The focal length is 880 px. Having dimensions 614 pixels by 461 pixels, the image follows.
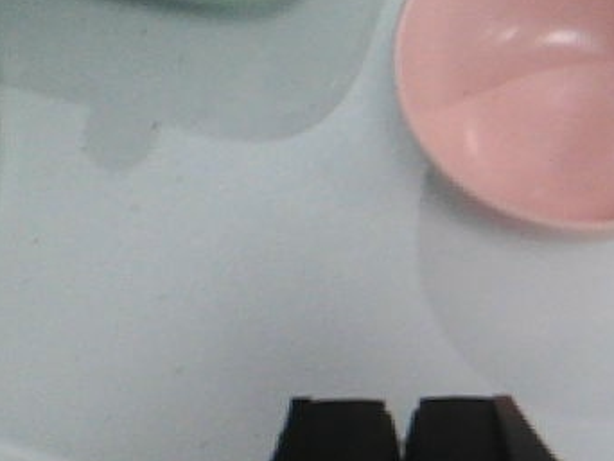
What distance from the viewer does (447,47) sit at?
35.8 cm

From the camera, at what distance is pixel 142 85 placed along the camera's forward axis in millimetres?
393

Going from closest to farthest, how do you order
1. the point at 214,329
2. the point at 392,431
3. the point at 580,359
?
the point at 392,431, the point at 580,359, the point at 214,329

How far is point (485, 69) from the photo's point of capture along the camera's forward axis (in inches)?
14.19

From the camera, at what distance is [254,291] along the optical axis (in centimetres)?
35.0

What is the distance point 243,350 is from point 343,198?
0.074 m

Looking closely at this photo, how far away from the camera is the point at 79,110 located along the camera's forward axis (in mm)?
391

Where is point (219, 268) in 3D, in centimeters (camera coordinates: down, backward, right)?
(1.5, -35.5, -3.4)

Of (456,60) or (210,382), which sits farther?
(456,60)

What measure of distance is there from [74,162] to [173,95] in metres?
0.050

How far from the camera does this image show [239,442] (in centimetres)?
32.7

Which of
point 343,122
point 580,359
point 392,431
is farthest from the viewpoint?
point 343,122

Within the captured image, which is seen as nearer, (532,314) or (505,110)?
(532,314)

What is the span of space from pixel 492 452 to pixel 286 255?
0.258 m

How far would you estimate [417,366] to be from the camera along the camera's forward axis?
1.085 ft

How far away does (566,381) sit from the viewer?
32.2cm

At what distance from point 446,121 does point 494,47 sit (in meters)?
0.040

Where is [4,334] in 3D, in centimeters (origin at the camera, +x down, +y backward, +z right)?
(4.0, -35.3, -11.5)

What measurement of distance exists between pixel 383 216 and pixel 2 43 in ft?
0.620

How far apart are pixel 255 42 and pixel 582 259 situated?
17.1 cm

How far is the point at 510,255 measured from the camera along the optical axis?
1.131 feet

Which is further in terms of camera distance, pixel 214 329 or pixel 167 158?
pixel 167 158

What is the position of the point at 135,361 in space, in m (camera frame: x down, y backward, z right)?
(0.050, -0.343, -0.064)
